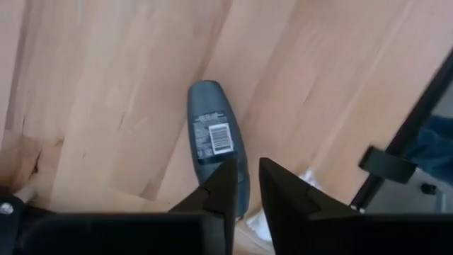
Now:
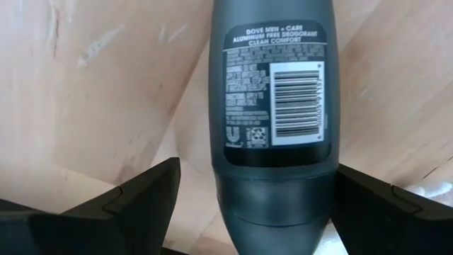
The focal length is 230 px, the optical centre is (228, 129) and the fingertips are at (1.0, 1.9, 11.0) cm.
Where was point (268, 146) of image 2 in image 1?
[213, 155]
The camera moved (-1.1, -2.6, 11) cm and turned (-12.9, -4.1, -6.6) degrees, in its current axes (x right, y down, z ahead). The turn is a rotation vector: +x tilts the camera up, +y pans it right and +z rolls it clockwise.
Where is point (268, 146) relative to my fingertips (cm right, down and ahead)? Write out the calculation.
Match in image 1: (213, 155)
Lens distortion: small
Corrected for the turn = (213, 155) rotated by (12.9, 4.1, 6.6) degrees = (230, 102)
Parallax in y = 102 - 146 = -44 px
Pixels from centre = 102 - 129 = -27 px
Depth = (focal length * move down - pixels from centre * move ahead) / parallax = (230 * (-2.6) - (-27) * 11) / (-44) = (-598 - (-297)) / (-44) = -301 / (-44) = 6.8 cm
Right of the camera = (x - centre x) * depth / focal length = (268 - 228) * 6.8 / 230 = 1.2 cm
Down from the camera = (y - centre y) * depth / focal length = (146 - 129) * 6.8 / 230 = 0.5 cm
From the fingertips = (right, down, depth) - fingertips = (1.2, 0.5, 6.8) - (1.0, 1.9, 11.0) = (0.2, -1.4, -4.2) cm
Between the fingers? no
